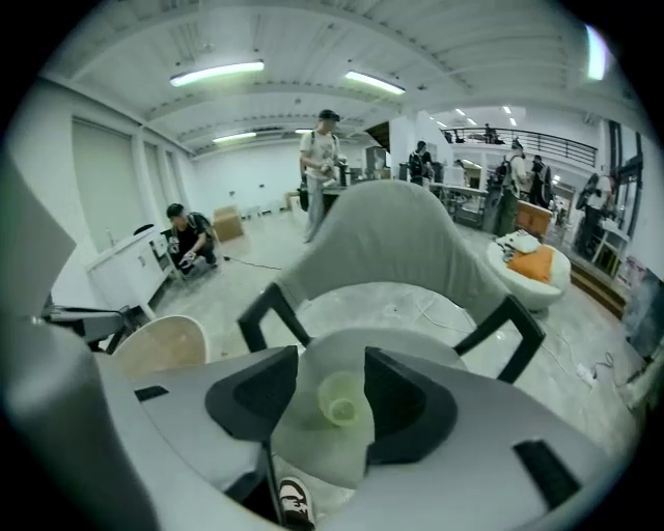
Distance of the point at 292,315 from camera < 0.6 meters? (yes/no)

Yes.

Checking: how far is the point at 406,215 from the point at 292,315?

About 0.37 meters.

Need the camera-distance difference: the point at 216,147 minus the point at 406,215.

About 3.23 meters.

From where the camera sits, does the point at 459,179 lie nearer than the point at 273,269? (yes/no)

No.

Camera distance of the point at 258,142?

About 4.04 meters.

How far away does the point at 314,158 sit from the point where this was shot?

About 1.49 meters.

